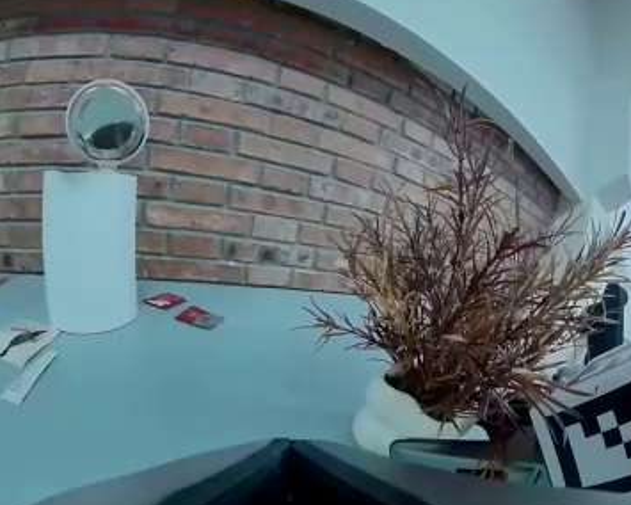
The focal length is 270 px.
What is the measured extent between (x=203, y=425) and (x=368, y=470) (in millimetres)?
197

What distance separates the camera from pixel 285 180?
0.619 meters

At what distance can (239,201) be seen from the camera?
58.3cm

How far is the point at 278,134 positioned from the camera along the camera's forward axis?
591mm

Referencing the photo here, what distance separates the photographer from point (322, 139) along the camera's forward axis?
638 mm

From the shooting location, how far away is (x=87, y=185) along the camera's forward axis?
260 millimetres

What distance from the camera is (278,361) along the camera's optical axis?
13.20 inches

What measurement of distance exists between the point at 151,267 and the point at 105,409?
0.401m

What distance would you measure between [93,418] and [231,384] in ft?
0.486

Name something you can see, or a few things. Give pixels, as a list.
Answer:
- plant (477, 290)

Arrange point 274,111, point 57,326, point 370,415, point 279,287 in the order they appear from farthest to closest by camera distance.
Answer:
point 279,287, point 274,111, point 57,326, point 370,415

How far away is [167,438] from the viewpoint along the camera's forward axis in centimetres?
16.9

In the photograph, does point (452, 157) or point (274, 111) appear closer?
point (274, 111)

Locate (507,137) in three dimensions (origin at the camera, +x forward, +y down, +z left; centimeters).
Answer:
(92.1, -45.8, -72.3)

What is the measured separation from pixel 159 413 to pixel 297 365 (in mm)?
189

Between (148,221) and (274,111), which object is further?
(274,111)

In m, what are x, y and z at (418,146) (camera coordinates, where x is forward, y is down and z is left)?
(0.759, -0.307, -0.294)

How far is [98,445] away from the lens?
13.6 centimetres
